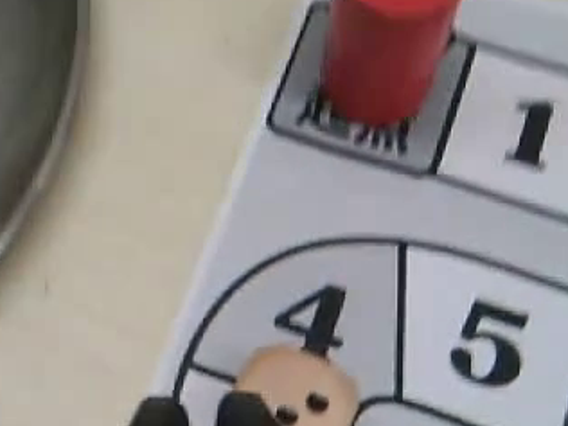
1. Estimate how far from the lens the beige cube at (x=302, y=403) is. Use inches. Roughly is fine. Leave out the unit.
9
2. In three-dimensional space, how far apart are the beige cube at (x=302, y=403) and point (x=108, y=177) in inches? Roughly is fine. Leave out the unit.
4
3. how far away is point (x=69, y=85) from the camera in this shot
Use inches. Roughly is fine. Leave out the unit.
10
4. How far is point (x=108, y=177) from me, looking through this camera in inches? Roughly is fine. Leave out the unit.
11
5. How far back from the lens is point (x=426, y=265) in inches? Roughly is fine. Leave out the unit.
10
